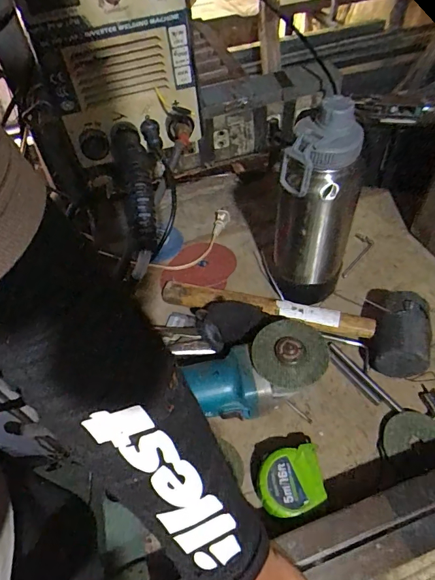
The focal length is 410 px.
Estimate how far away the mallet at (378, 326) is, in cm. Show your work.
Endpoints: (164, 301), (430, 316)
Actual span ~ 34.3 cm
Apparent span = sqrt((430 - 164)**2 + (316 - 301)**2) = 266 px
Distance = focal length * actual span / apparent span = 410 * 34.3 / 266 = 52.9 cm
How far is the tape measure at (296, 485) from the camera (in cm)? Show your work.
Endpoints: (280, 448), (297, 516)
Actual span ~ 7.0 cm
Apparent span = sqrt((297 - 280)**2 + (516 - 448)**2) = 70 px
Distance = focal length * actual span / apparent span = 410 * 7.0 / 70 = 41.0 cm
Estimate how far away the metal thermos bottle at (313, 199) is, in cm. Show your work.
Endpoints: (331, 96), (305, 303)
Actual span ~ 24.0 cm
Apparent span = sqrt((331 - 305)**2 + (303 - 96)**2) = 209 px
Distance = focal length * actual span / apparent span = 410 * 24.0 / 209 = 47.1 cm
